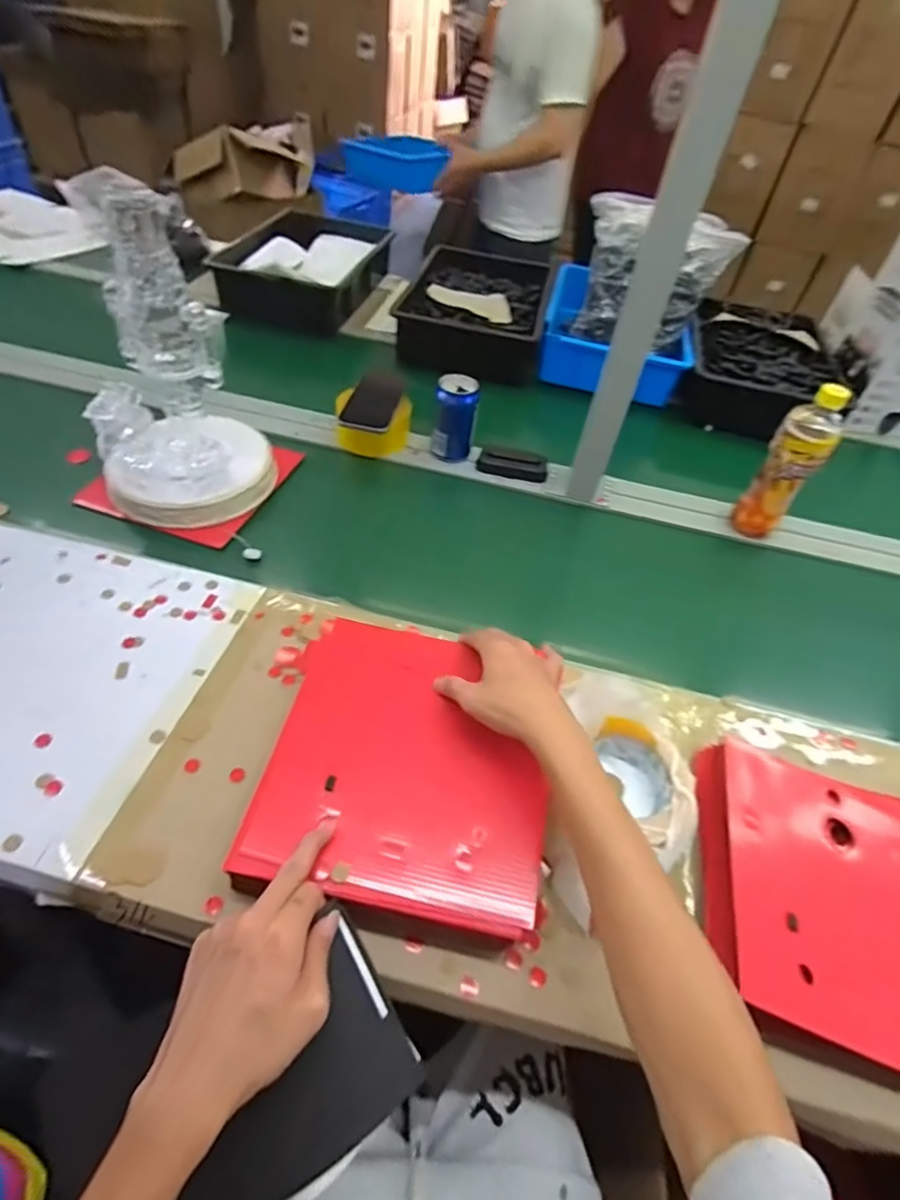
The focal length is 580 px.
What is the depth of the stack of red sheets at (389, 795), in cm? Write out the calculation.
Endpoints: (236, 833), (538, 902)
Actual size ~ 26.5 cm
Size in the image = sqrt((538 - 236)**2 + (902 - 833)**2) = 310 px
Depth = focal length * actual size / size in the image = 580 * 26.5 / 310 = 49.6 cm
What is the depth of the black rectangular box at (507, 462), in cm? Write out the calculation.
Endpoints: (478, 457), (548, 471)
Actual size ~ 10.9 cm
Size in the image = sqrt((548 - 478)**2 + (471 - 457)**2) = 71 px
Depth = focal length * actual size / size in the image = 580 * 10.9 / 71 = 89.0 cm
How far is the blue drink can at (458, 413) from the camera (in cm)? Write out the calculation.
Endpoints: (460, 374), (450, 463)
Actual size ~ 13.3 cm
Size in the image = sqrt((460 - 450)**2 + (463 - 374)**2) = 90 px
Depth = focal length * actual size / size in the image = 580 * 13.3 / 90 = 85.7 cm
